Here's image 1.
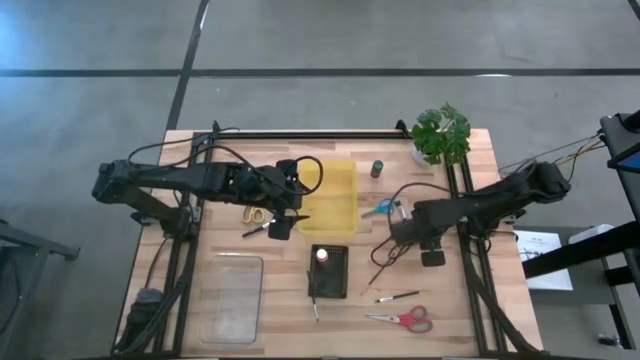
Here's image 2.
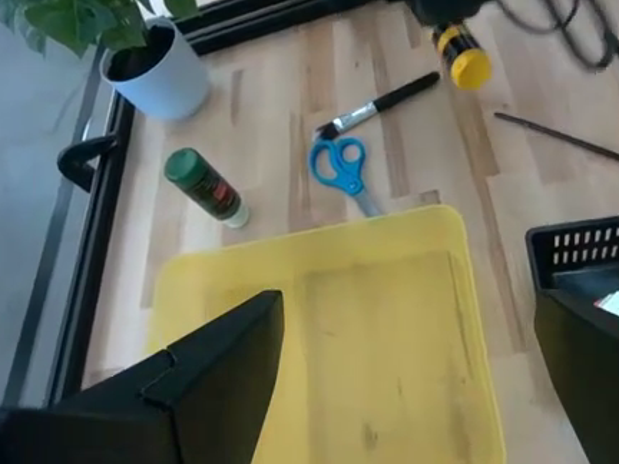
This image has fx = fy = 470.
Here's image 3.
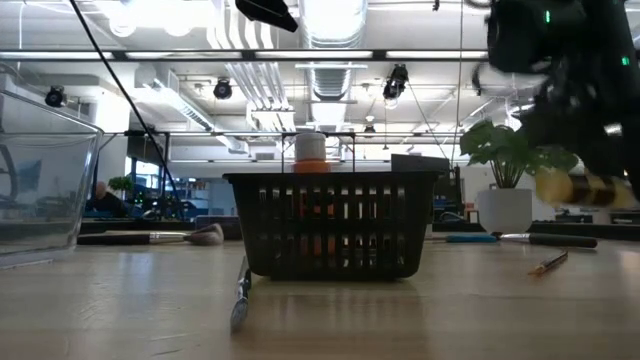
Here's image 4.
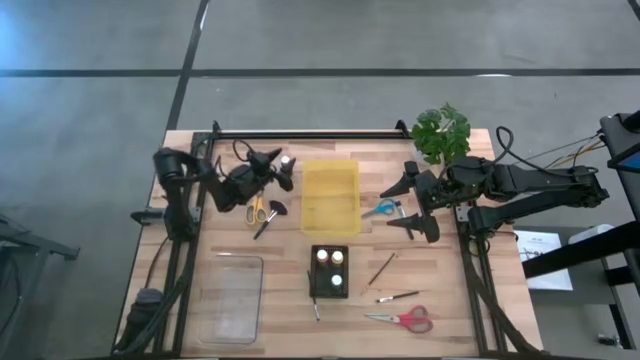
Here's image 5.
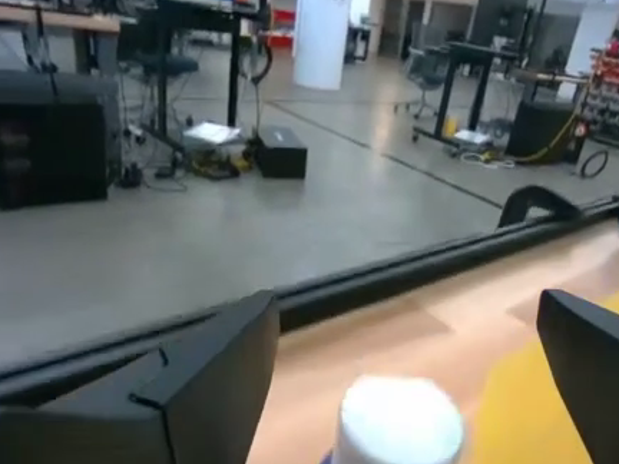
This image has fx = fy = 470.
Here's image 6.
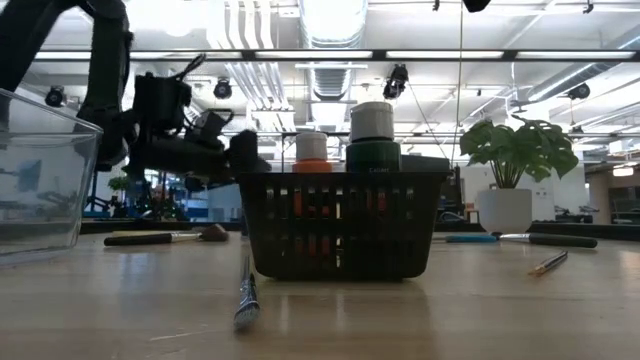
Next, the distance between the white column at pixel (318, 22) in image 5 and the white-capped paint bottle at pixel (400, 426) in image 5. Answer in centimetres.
531.6 cm.
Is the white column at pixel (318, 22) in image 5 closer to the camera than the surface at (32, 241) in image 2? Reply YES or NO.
NO.
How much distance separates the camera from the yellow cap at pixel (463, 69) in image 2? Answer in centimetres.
37.3 cm.
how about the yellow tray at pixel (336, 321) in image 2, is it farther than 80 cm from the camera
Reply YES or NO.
NO.
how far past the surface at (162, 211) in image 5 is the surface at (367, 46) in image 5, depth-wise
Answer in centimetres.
320.3 cm.
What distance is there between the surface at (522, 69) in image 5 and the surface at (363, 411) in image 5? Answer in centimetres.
484.5 cm.
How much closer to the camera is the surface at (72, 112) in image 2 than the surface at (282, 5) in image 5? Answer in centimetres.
318.4 cm.
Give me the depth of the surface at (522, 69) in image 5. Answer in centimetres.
419.6 cm.
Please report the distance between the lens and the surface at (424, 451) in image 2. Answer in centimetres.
32.5 cm.
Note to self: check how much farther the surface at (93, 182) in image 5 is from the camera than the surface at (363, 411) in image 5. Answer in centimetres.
223.8 cm.
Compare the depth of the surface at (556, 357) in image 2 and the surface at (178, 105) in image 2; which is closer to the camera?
The surface at (556, 357) in image 2.
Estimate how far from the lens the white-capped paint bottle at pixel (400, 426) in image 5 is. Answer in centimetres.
9.5 cm.
